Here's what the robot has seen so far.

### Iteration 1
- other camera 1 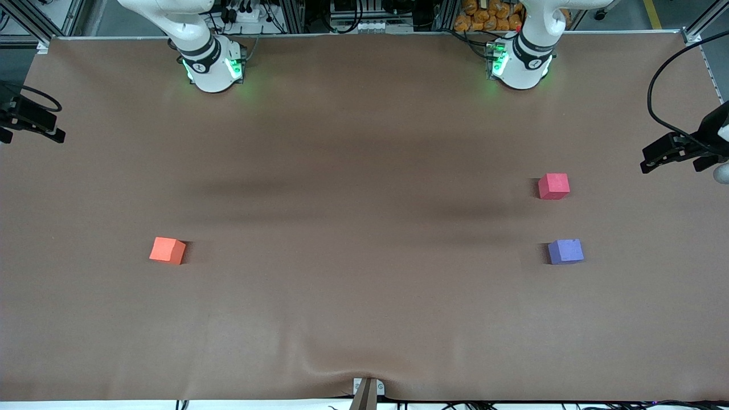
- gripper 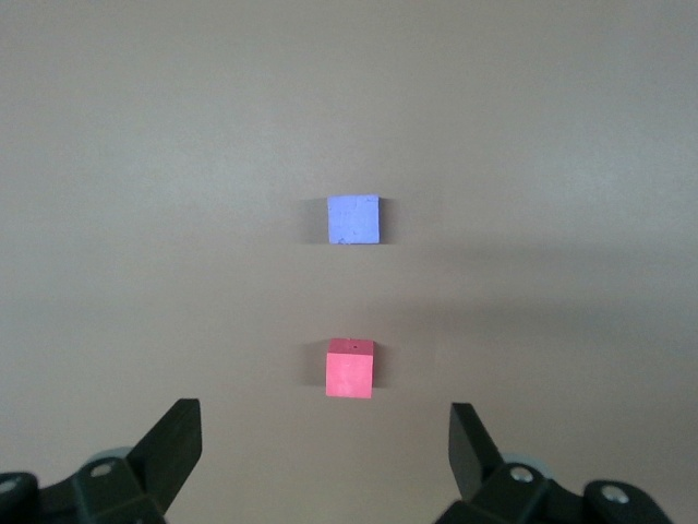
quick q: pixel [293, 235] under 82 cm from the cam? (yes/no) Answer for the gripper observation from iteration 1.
Yes
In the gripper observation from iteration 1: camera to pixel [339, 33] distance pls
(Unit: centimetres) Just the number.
54.5

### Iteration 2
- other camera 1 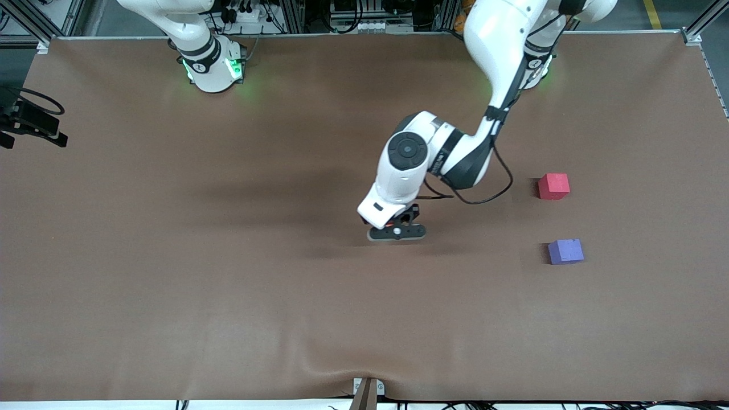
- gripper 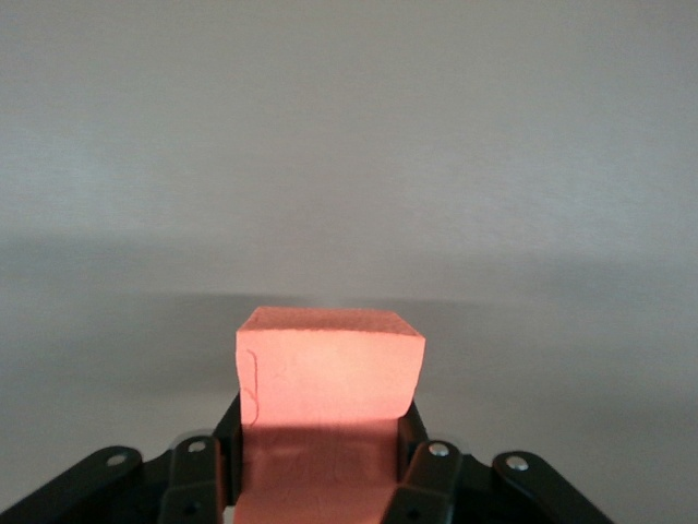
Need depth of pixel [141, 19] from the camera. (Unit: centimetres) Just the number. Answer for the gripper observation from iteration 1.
55.2
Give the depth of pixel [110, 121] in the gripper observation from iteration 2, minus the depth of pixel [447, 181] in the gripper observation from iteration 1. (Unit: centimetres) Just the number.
-30.0
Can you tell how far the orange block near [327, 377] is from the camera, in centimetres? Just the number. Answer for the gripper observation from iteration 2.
13.2
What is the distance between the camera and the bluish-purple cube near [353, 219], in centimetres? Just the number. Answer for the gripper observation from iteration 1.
51.8
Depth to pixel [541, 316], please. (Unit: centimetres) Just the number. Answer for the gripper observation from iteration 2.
29.3
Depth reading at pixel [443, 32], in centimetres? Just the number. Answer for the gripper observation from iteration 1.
53.9
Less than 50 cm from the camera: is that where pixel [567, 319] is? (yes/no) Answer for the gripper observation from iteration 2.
Yes
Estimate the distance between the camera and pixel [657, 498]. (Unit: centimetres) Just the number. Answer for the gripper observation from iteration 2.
31.2
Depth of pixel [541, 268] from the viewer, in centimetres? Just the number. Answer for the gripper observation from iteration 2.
29.1
